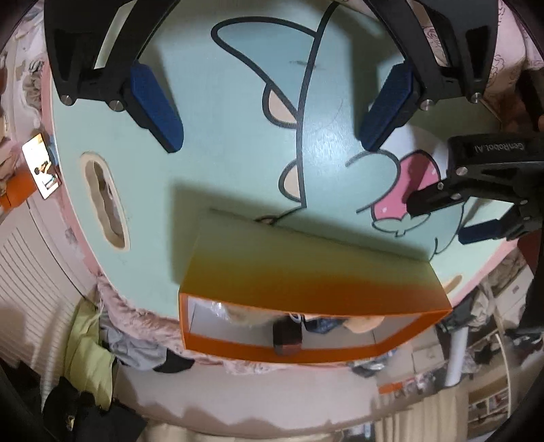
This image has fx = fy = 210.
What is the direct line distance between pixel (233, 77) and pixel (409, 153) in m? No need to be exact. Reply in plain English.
As the crow flies, pixel (233, 77) to pixel (409, 153) is 0.12 m.
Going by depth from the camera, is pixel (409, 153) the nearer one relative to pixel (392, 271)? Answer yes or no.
yes
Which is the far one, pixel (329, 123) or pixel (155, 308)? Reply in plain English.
Of the two, pixel (329, 123) and pixel (155, 308), the farther is pixel (155, 308).
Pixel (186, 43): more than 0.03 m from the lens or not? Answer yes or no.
yes
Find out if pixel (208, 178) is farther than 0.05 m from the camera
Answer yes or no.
yes
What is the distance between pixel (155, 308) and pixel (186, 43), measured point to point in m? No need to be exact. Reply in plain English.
The estimated distance from pixel (186, 43) to pixel (155, 308) is 0.31 m.
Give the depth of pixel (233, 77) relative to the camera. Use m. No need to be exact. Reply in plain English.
The photo places pixel (233, 77) at a depth of 0.09 m.
